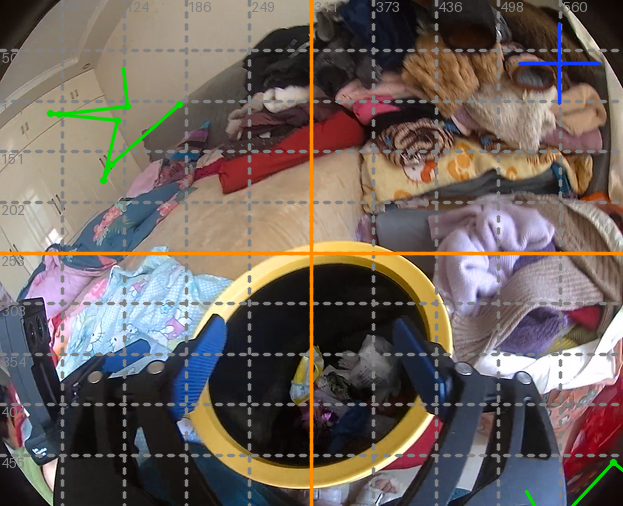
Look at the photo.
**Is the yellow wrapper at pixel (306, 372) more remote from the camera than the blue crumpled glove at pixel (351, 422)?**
yes

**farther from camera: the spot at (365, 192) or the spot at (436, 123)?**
It's the spot at (365, 192).

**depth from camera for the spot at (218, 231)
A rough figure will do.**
The camera is 57 centimetres from the spot at (218, 231).

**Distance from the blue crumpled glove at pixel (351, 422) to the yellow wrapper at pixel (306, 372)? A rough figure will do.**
12 centimetres or so.

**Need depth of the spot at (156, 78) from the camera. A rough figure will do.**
Close to 144 centimetres.

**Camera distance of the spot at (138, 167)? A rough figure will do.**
Maybe 244 centimetres.

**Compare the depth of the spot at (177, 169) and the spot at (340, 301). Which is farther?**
The spot at (177, 169) is farther.

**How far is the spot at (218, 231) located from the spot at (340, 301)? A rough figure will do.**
I get 38 centimetres.

